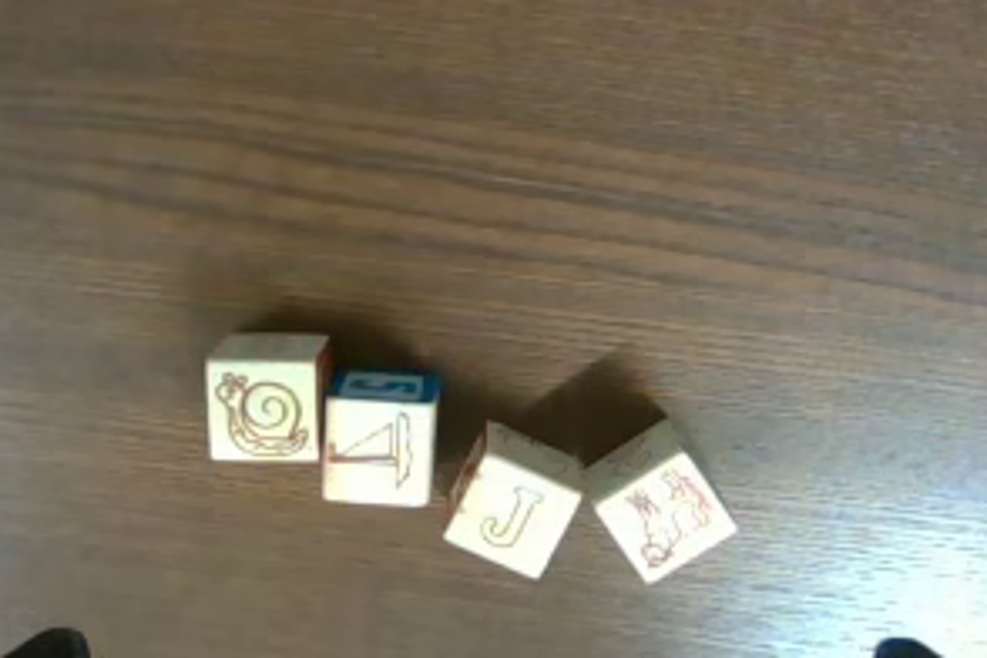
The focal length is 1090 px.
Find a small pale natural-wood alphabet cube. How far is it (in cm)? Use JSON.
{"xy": [263, 364], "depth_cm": 29.8}
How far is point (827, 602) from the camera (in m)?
0.343
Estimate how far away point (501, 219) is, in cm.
31.9
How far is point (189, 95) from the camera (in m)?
0.313
